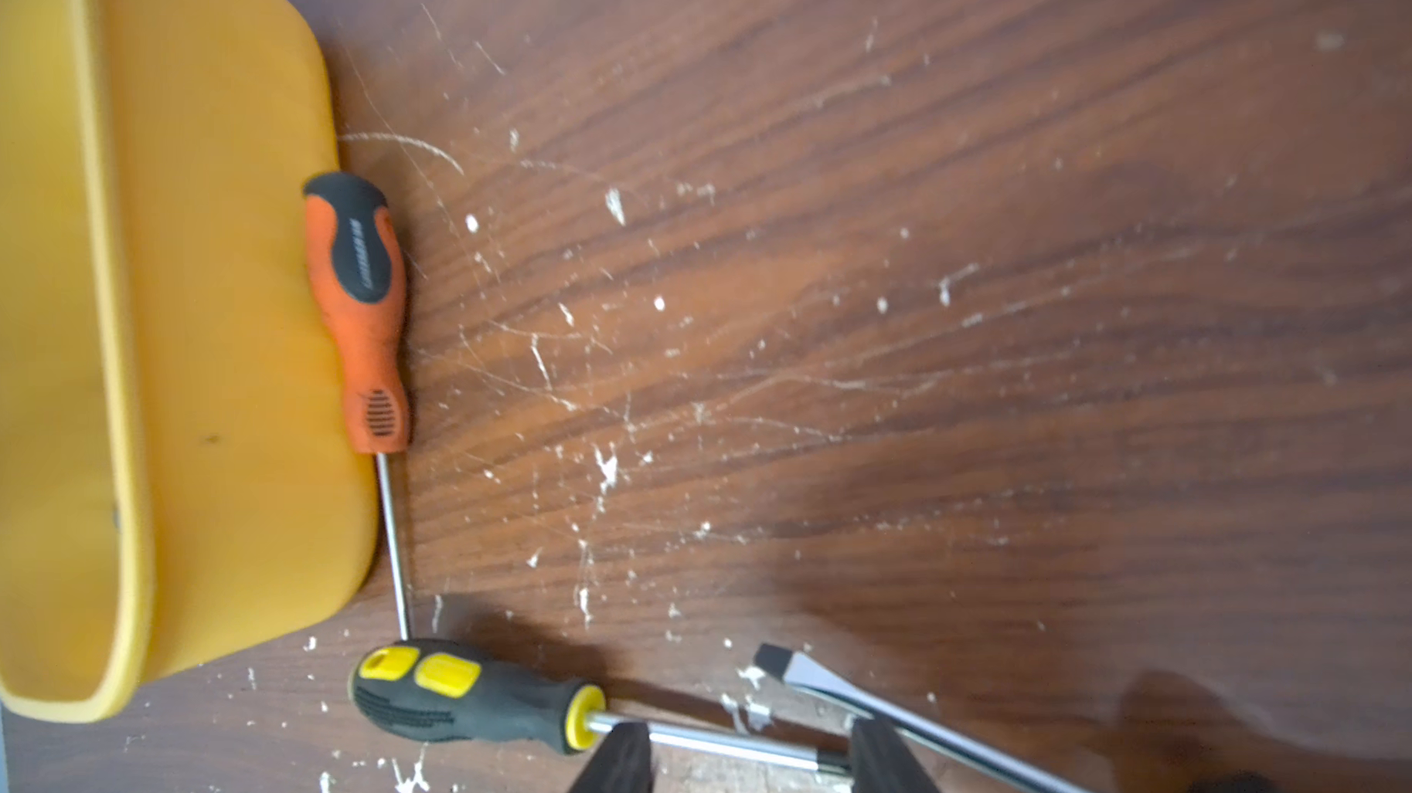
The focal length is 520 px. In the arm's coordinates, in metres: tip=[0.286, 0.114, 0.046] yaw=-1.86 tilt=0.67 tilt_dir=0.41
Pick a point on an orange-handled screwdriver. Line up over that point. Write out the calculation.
Orange-handled screwdriver: pixel (356, 262)
Going straight down, the gripper lands at: (792, 689)
Gap right in the picture ≈ -0.134 m
Gap up in the picture ≈ 0.108 m
Picture right, in the arm's axes = (cos(yaw), sin(yaw)) = (cos(-1.86), sin(-1.86)) = (-0.285, -0.958)
Picture up, in the arm's axes = (-sin(yaw), cos(yaw)) = (0.958, -0.285)
Move = gap right * picture right + gap up * picture up = -0.134 * (-0.285, -0.958) + 0.108 * (0.958, -0.285) = (0.142, 0.098) m
Target = tip + move = (0.286, 0.114) + (0.142, 0.098) = (0.428, 0.212) m
Length of the move = sqrt(0.142^2 + 0.098^2) = 0.173 m
Already lined up (within 0.02 m)? 0.173 >= 0.02, so no
